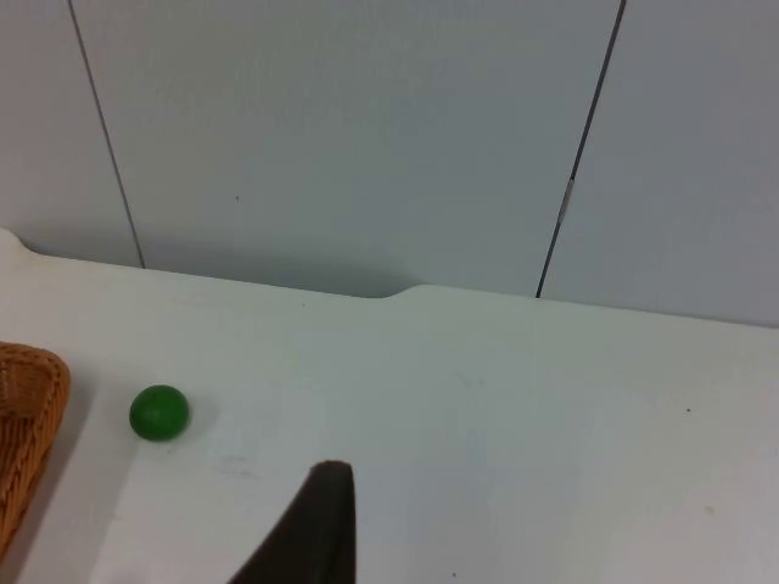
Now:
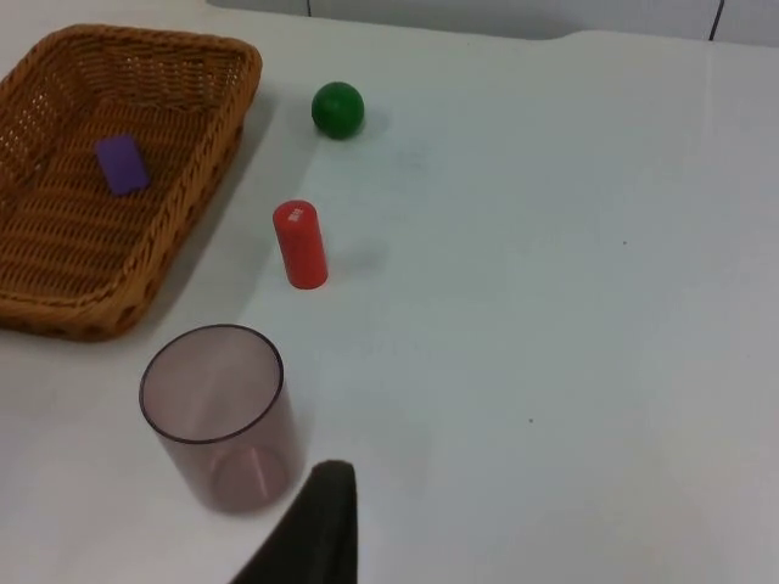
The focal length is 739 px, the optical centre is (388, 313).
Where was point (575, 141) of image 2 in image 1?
[405, 432]
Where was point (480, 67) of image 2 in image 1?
[313, 334]
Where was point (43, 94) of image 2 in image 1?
out of view
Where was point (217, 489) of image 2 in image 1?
out of view
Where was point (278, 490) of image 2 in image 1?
out of view
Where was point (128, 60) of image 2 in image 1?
out of view
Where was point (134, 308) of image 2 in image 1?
out of view
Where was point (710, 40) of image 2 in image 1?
[537, 298]
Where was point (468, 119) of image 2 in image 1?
[299, 406]
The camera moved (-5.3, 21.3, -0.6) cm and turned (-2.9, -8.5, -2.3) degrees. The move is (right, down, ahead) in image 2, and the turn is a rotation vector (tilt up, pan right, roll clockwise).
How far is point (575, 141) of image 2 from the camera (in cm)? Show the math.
Same point in image 1: (405, 432)
Lens distortion: small
With the camera's turn undone = (405, 432) rotated by (2.9, 8.5, 2.3) degrees = (511, 398)
Disparity in y = 398 − 141 = 257 px
Pixels from centre = 398 − 313 = 85 px
Depth = (focal length × move down − pixels from centre × move ahead) / disparity = (739 × 21.3 − 85 × (-0.6)) / 257 = (15740.7 − (-51)) / 257 = 15791.7 / 257 = 61.4 cm
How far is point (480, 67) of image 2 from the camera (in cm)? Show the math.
Same point in image 1: (313, 334)
Lens distortion: small
With the camera's turn undone = (313, 334) rotated by (2.9, 8.5, 2.3) degrees = (423, 296)
Disparity in y = 296 − 67 = 229 px
Pixels from centre = 296 − 313 = -17 px
Depth = (focal length × move down − pixels from centre × move ahead) / disparity = (739 × 21.3 − (-17) × (-0.6)) / 229 = (15740.7 − 10.2) / 229 = 15730.5 / 229 = 68.7 cm
